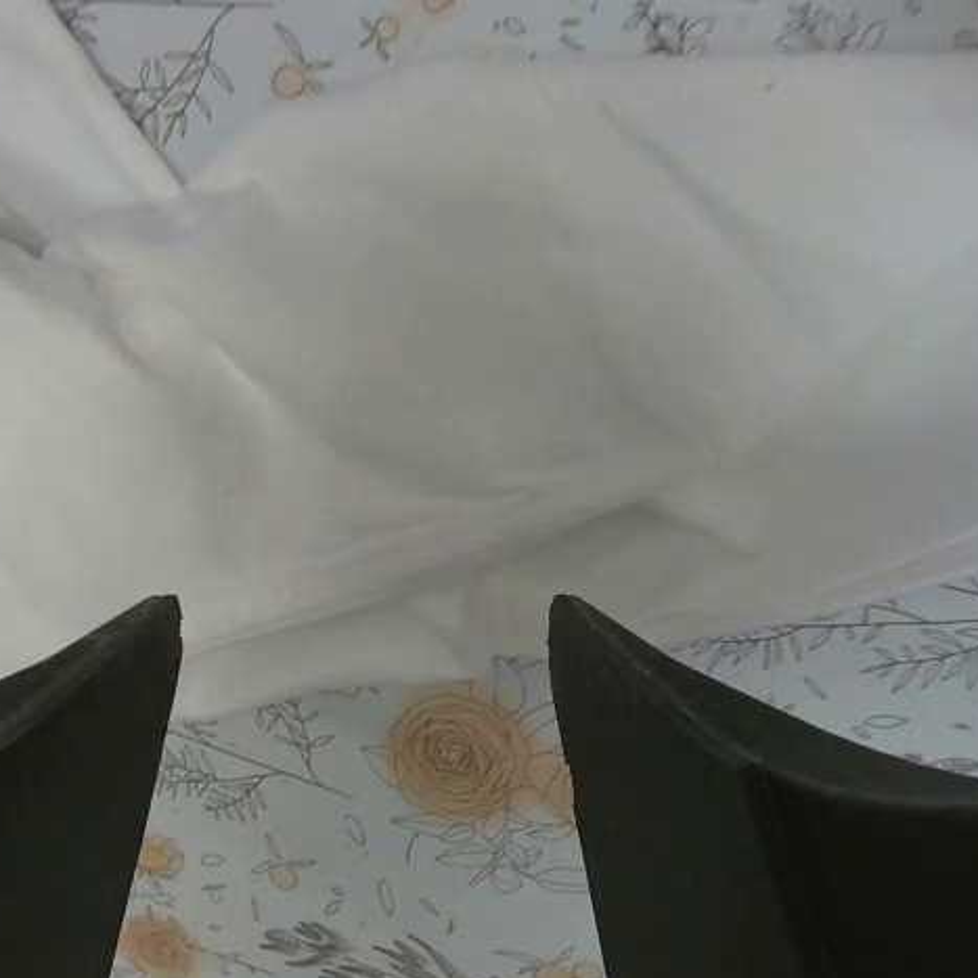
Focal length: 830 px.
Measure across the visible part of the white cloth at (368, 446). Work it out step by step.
Actual span: about 15.4 cm
Edges: (368, 86), (368, 679)
Apparent span = 679 - 86 = 593 px
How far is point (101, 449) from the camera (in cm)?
19.5
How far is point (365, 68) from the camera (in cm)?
20.0
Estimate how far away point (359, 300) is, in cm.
19.2
